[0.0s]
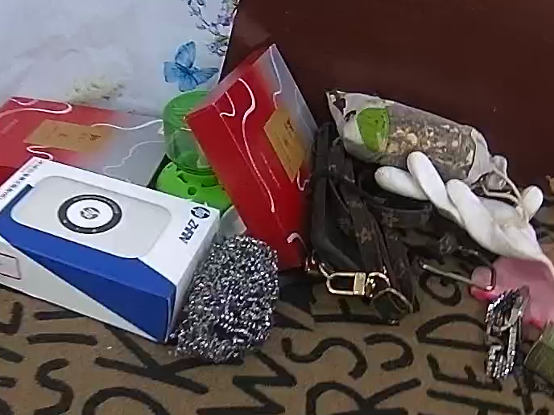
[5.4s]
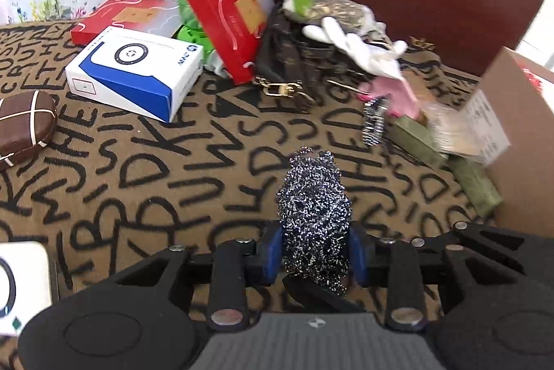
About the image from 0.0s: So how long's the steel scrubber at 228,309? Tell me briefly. I'd put the steel scrubber at 228,309 at 0.067 m.
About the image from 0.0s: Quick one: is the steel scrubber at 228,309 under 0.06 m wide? yes
